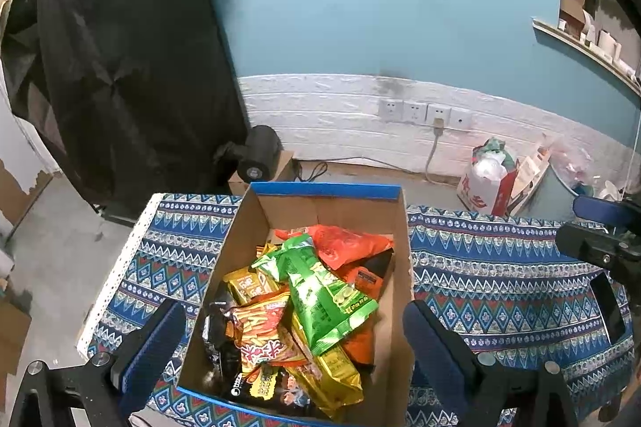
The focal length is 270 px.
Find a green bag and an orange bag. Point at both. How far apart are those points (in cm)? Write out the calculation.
Green bag: pixel (321, 297), depth ≈ 26.0 cm
Orange bag: pixel (348, 241), depth ≈ 32.5 cm
Difference in the image plane ≈ 6.4 cm
Depth difference = 32.5 − 26.0 = 6.5 cm
Distance = √(difference in the image plane² + depth difference²) = √(6.4² + 6.5²) = 9.1 cm
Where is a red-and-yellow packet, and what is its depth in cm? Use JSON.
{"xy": [264, 333], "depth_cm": 24.8}
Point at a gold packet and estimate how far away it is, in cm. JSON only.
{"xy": [335, 372], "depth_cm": 24.5}
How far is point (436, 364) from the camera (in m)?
0.074
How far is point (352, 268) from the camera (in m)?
0.323
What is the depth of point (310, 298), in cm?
26.1
